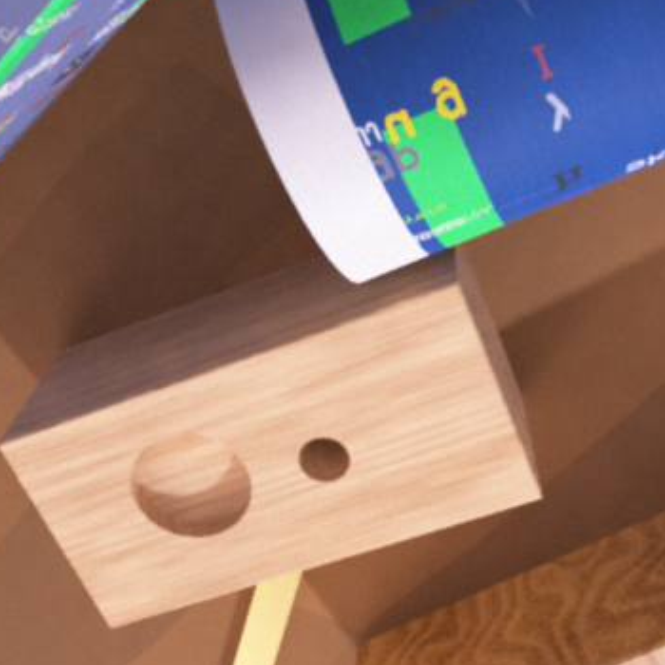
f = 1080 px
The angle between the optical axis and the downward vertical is 25°.
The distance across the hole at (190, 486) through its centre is 3 cm.
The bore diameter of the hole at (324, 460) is 1 cm.
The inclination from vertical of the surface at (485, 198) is 51°.
